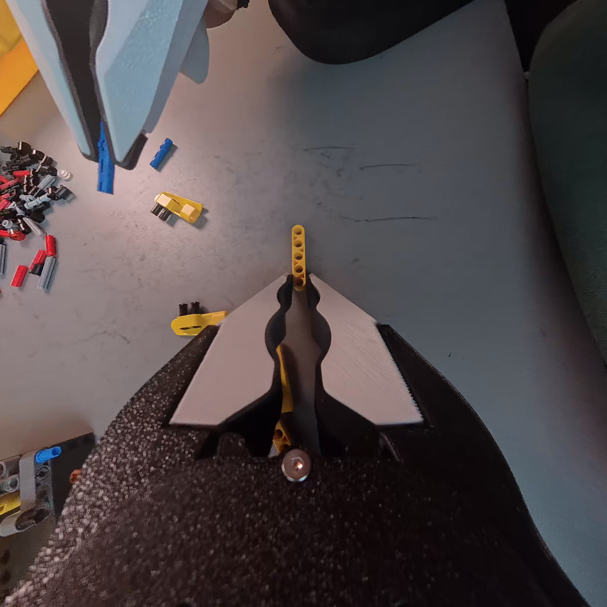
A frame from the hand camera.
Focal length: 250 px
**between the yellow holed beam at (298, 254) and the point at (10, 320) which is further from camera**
Given the yellow holed beam at (298, 254) and the point at (10, 320), the farther one from the lens is the point at (10, 320).

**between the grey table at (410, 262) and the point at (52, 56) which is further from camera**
Given the grey table at (410, 262) and the point at (52, 56), the farther one from the lens is the grey table at (410, 262).

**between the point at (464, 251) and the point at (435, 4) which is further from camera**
Given the point at (464, 251) and the point at (435, 4), the farther one from the lens is the point at (435, 4).

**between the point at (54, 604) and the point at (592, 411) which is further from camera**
Given the point at (54, 604) and the point at (592, 411), the farther one from the lens is the point at (592, 411).

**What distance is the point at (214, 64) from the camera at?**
The distance from the camera to the point at (214, 64) is 0.20 m.

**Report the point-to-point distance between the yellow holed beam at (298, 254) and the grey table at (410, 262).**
The distance separating the yellow holed beam at (298, 254) and the grey table at (410, 262) is roughly 0.07 m.

